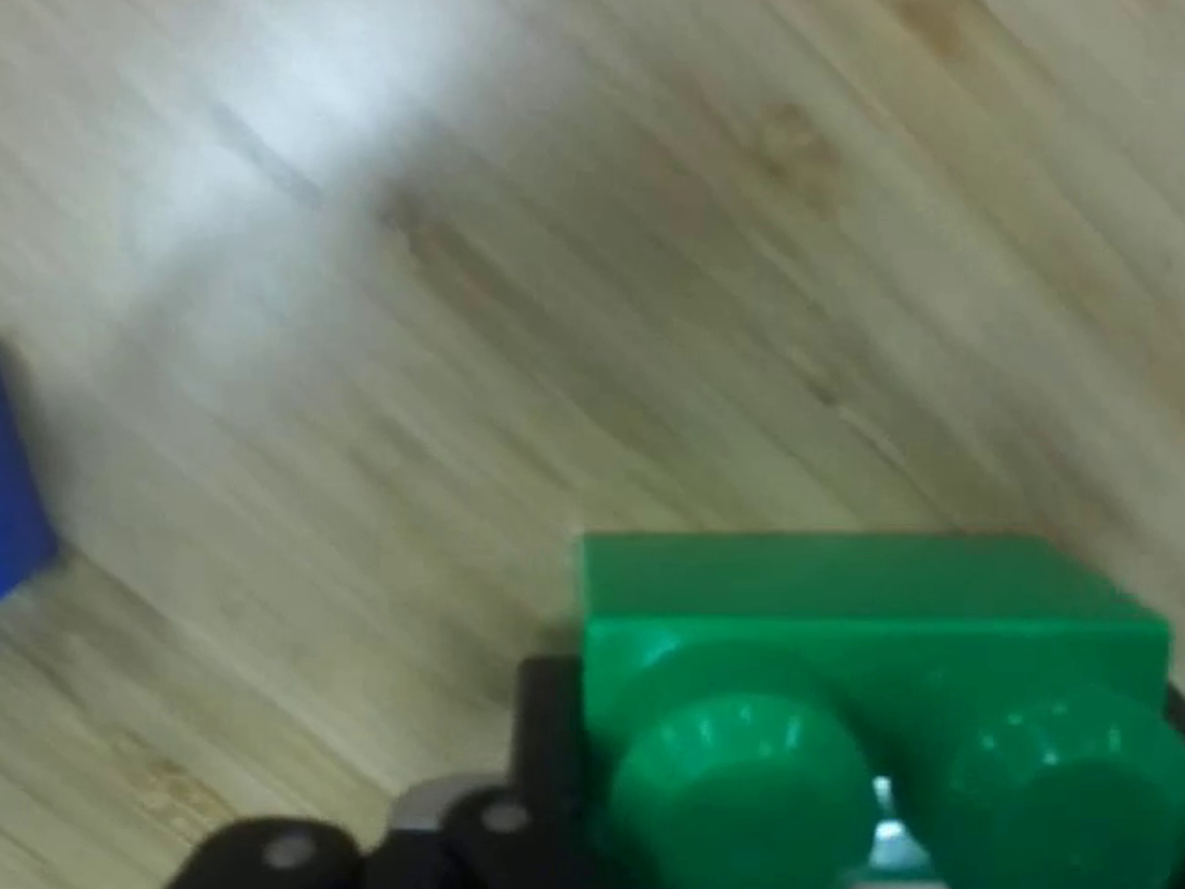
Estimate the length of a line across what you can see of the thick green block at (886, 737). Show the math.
True size: about 5.8 cm
Edge pixels: (588, 737), (1178, 737)
Size in pixels = 1178 - 588 = 590 px
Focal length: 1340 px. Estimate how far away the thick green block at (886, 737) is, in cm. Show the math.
Distance from the camera = focal length * true size / size in pixels = 1340 * 5.8 / 590 = 13.2 cm
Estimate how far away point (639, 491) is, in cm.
18.0
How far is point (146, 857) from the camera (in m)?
0.193
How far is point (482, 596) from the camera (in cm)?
18.3
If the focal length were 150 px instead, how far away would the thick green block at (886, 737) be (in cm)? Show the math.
Distance from the camera = focal length * true size / size in pixels = 150 * 5.8 / 590 = 1.5 cm
